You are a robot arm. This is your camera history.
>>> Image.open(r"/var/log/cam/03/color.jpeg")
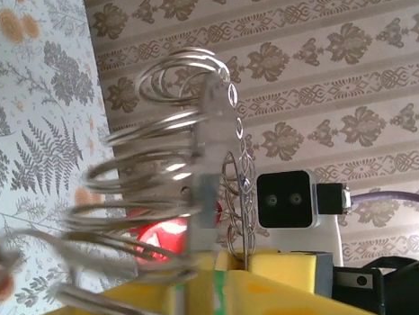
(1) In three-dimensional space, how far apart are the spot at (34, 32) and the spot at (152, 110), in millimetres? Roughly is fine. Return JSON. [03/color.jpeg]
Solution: {"result_mm": 257}
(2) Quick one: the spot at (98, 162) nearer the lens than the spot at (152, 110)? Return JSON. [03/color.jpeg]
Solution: {"result": true}
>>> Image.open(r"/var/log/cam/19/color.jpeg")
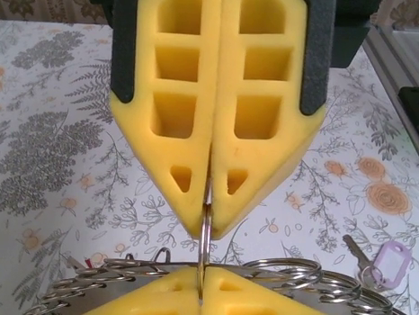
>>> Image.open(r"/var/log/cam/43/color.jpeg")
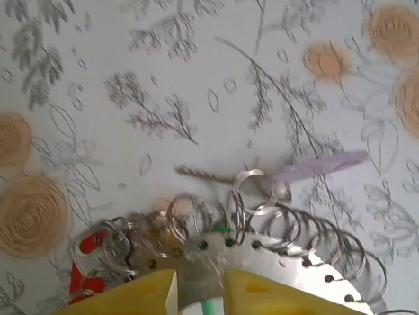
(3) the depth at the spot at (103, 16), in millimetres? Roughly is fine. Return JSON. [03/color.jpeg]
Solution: {"result_mm": 659}
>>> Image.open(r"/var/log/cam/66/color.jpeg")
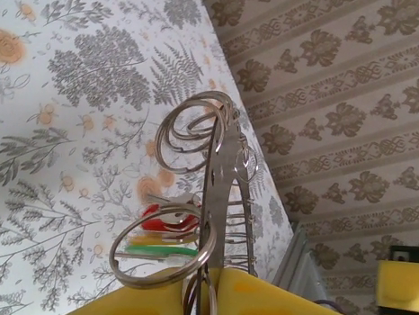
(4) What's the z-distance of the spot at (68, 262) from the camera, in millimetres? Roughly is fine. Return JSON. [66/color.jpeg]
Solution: {"result_mm": 294}
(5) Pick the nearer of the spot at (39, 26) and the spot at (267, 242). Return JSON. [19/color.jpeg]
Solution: {"result": "spot at (267, 242)"}
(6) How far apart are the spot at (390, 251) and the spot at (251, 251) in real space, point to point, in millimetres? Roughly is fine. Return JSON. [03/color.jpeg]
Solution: {"result_mm": 539}
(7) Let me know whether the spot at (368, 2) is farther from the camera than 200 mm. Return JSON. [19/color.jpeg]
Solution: {"result": false}
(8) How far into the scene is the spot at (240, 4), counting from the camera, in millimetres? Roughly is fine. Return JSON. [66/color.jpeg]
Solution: {"result_mm": 682}
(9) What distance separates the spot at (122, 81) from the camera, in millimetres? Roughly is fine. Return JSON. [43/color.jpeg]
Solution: {"result_mm": 175}
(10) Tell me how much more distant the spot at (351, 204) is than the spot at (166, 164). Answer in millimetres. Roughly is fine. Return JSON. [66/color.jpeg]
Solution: {"result_mm": 285}
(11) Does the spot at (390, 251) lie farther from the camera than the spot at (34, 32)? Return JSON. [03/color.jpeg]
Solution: {"result": true}
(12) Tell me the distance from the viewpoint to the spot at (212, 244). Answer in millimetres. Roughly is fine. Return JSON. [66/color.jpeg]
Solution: {"result_mm": 82}
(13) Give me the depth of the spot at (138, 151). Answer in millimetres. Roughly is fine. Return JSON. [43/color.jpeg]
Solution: {"result_mm": 169}
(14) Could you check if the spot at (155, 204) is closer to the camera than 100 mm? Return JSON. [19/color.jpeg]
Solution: {"result": false}
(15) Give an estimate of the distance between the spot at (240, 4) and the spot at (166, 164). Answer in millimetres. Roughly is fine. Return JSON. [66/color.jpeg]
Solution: {"result_mm": 410}
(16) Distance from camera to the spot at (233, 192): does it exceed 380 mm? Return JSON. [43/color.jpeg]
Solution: {"result": false}
